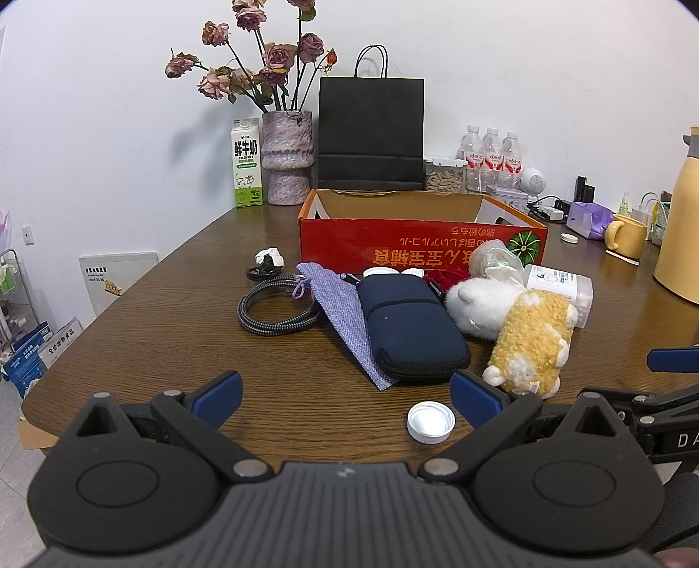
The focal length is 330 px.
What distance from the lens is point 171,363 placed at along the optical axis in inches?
9.80

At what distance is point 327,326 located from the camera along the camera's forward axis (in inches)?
11.99

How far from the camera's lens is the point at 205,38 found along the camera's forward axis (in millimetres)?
522

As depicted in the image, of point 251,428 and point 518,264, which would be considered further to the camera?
point 518,264

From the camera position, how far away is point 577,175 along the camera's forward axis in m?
0.823

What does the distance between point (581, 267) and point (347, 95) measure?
63.1 cm

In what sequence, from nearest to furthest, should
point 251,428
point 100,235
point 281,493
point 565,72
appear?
1. point 281,493
2. point 251,428
3. point 565,72
4. point 100,235

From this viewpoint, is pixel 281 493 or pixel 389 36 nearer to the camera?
pixel 281 493

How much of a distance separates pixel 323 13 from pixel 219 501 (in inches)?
39.63

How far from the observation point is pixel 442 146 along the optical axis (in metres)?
0.823

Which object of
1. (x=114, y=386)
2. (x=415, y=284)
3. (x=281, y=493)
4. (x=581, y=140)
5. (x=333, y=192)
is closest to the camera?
(x=281, y=493)

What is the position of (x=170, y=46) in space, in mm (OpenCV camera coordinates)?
(-543, -754, 674)

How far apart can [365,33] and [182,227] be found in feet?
2.647

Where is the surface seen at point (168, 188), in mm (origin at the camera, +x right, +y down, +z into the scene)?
(-567, -327, 887)

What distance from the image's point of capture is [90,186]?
2.844 ft

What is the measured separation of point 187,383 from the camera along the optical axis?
0.749ft

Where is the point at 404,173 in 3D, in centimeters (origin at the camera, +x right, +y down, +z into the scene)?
(14.1, -29.1, 75.3)

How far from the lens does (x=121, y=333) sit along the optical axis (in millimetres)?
285

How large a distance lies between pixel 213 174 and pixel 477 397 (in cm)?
96.3

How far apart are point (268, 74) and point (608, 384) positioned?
76.8cm

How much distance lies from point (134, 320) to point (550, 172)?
3.595ft

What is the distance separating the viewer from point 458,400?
0.129 metres

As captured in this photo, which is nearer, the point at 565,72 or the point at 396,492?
the point at 396,492
